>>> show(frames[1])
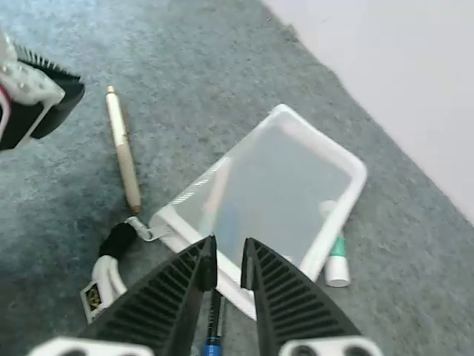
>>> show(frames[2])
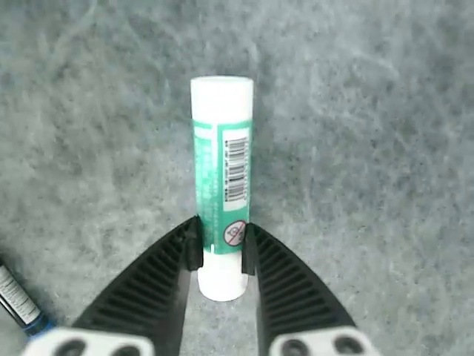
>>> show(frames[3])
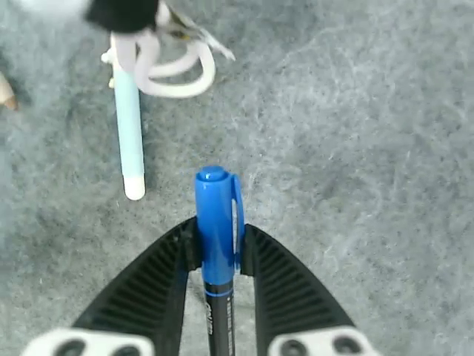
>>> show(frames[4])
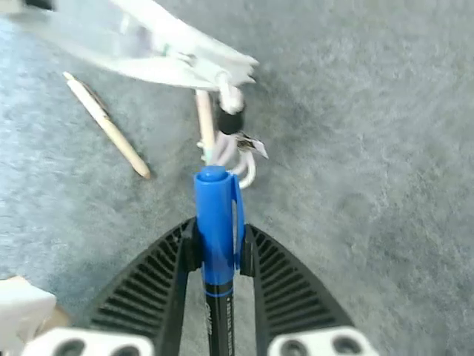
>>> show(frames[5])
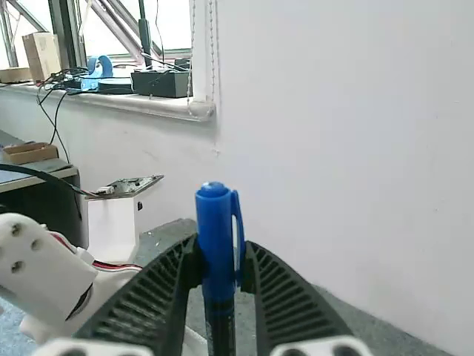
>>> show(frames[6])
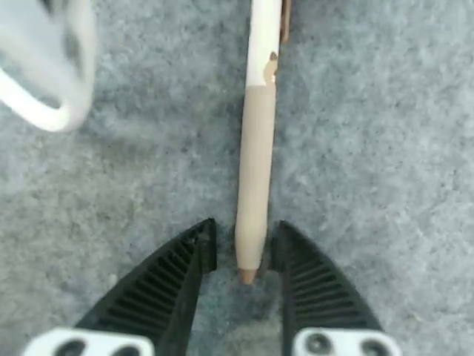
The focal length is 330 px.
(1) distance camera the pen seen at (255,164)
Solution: Maybe 0.114 m.
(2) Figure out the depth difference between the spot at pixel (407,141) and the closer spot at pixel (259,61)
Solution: Around 0.022 m deeper.
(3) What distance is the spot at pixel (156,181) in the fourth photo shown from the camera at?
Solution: Roughly 0.321 m from the viewpoint.
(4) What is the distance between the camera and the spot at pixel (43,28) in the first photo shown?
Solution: It's 0.359 m away.
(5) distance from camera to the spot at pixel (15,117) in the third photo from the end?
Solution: I'd estimate 0.346 m.
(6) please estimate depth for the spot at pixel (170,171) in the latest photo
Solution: Depth: 0.116 m.
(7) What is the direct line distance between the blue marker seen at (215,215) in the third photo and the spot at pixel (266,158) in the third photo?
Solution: roughly 0.089 m
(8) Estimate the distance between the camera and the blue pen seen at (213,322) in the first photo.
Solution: Roughly 0.248 m from the viewpoint.
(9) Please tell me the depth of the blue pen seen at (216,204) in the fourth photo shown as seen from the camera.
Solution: The depth is 0.122 m.
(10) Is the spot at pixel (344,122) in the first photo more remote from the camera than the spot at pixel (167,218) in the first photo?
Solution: Yes
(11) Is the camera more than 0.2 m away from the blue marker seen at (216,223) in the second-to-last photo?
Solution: No
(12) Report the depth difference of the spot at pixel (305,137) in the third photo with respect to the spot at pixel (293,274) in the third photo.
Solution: Around 0.096 m, I think.
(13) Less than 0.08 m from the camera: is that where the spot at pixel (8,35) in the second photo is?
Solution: No
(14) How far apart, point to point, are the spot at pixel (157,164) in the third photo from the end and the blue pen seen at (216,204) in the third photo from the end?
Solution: About 0.217 m, straight-line.
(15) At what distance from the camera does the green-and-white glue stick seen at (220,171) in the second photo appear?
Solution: 0.106 m, roughly.
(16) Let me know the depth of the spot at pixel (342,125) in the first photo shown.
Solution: Roughly 0.439 m.
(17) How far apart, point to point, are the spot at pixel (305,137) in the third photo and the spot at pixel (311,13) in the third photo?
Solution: It comes to 0.067 m.
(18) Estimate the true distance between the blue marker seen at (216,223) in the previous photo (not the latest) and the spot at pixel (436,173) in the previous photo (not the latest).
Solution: Close to 0.351 m.
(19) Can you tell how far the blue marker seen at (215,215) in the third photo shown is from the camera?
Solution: I'd estimate 0.115 m.
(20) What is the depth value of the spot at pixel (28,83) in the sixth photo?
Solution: 0.109 m from the camera.
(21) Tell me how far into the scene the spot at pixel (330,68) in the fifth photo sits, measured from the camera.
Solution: That's 0.442 m.
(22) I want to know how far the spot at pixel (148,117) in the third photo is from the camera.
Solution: I'd say 0.189 m.
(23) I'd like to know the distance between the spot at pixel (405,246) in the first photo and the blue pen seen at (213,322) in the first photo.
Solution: Roughly 0.226 m in a straight line.
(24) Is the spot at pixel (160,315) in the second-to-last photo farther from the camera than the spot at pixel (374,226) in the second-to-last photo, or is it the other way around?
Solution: My answer is the spot at pixel (374,226) in the second-to-last photo.
